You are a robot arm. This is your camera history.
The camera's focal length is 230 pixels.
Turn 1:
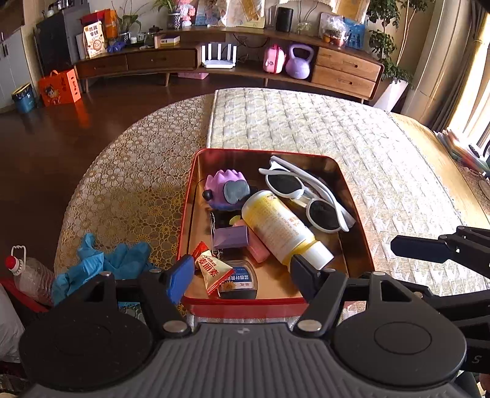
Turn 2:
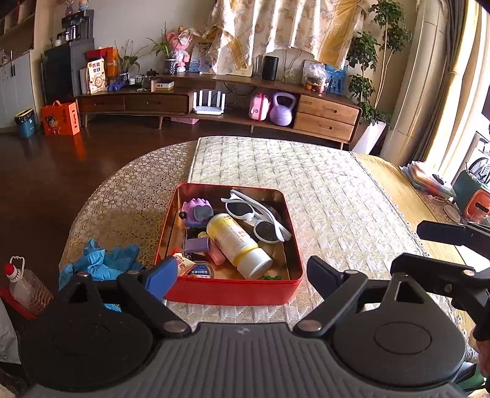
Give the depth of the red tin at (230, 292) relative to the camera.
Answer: roughly 26.2 centimetres
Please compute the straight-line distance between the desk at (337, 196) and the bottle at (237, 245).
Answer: roughly 32.2 centimetres
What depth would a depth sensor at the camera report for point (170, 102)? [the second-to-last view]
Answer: roughly 143.7 centimetres
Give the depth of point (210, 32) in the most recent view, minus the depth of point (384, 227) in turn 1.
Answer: 115.6 centimetres
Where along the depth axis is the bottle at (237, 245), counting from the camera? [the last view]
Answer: roughly 30.5 centimetres
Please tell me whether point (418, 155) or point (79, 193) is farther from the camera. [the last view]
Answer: point (418, 155)
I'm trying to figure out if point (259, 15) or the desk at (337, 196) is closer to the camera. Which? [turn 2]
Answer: the desk at (337, 196)
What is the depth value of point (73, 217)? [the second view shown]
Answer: roughly 99.5 centimetres
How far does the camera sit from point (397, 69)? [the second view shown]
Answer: roughly 137.5 centimetres
